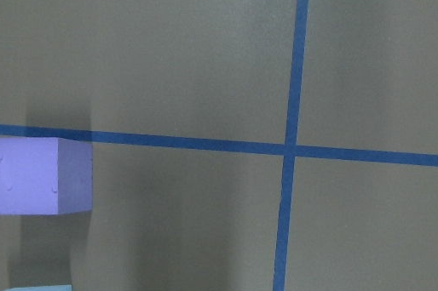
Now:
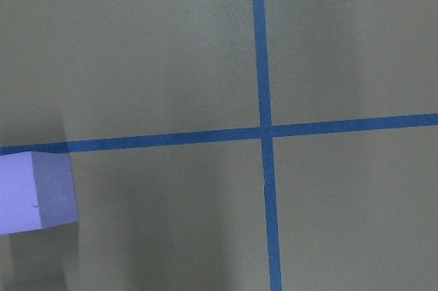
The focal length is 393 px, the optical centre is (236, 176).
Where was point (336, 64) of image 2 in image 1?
[368, 93]
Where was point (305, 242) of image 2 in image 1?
[312, 264]
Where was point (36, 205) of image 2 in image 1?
[55, 191]
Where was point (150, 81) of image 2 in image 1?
[182, 83]
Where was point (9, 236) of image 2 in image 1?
[23, 216]
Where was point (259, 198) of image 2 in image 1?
[273, 214]
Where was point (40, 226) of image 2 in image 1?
[56, 212]
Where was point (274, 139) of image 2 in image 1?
[296, 158]
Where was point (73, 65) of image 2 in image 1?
[109, 56]
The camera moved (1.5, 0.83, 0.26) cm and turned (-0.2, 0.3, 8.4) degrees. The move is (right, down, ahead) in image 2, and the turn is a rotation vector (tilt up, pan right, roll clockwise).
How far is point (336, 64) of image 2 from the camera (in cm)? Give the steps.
Match in image 1: (368, 93)
Lens distortion: small
Without the rotation = (368, 93) rotated by (0.2, -0.3, -8.4) degrees = (352, 73)
Shift in x = 352 - 336 = 16 px
Pixels from centre = 352 - 236 = 116 px
Depth = (focal length * move right - pixels from centre * move ahead) / shift = (393 * 1.5 - 116 * 0.26) / 16 = (589.5 - 30.16) / 16 = 559.34 / 16 = 35.0 cm
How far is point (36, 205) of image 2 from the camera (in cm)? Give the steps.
Match in image 1: (55, 191)
Lens distortion: small
Without the rotation = (55, 191) rotated by (0.2, -0.3, -8.4) degrees = (57, 216)
Shift in x = 57 - 36 = 21 px
Pixels from centre = 57 - 236 = -179 px
Depth = (focal length * move right - pixels from centre * move ahead) / shift = (393 * 1.5 - (-179) * 0.26) / 21 = (589.5 - (-46.54)) / 21 = 636.04 / 21 = 30.3 cm
